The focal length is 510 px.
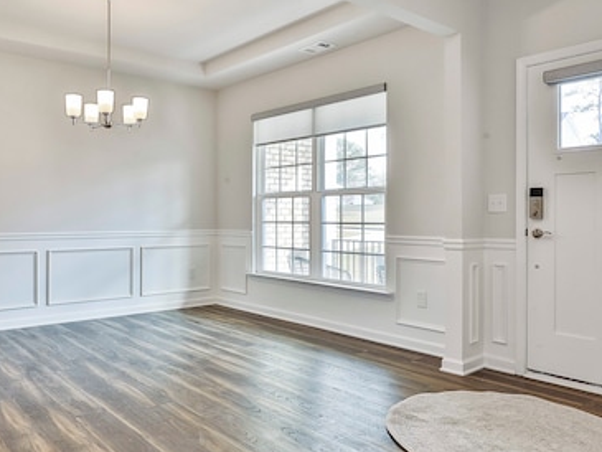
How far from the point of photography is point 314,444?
2.46 m

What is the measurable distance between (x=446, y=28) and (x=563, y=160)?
3.82 feet

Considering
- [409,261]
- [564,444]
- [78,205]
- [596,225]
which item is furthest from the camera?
[78,205]

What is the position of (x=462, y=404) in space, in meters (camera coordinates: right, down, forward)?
(0.90, 1.02, 3.03)

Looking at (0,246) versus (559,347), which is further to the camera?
(0,246)

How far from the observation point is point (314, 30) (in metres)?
4.49

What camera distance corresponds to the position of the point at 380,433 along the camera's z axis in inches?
103

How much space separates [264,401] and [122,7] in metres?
3.26

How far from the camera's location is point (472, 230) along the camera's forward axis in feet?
12.5

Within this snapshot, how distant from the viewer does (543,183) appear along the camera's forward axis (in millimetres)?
3608

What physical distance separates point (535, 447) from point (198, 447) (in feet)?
5.13

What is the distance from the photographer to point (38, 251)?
4877 mm

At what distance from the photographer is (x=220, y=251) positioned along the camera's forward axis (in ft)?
20.8

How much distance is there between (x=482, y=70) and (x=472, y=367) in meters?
2.14

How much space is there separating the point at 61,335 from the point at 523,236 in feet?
12.8

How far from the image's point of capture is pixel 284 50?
4.85m

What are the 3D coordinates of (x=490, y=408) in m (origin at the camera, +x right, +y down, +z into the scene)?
(1.05, 1.02, 3.00)

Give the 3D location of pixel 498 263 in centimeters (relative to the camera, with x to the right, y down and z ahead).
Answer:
(139, 27, 383)

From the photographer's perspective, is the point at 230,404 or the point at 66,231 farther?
the point at 66,231

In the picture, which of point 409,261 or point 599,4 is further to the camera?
point 409,261

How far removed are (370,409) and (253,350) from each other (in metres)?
1.44

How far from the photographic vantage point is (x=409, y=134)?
4373 mm

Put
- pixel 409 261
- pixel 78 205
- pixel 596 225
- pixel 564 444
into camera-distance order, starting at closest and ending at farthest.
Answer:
1. pixel 564 444
2. pixel 596 225
3. pixel 409 261
4. pixel 78 205
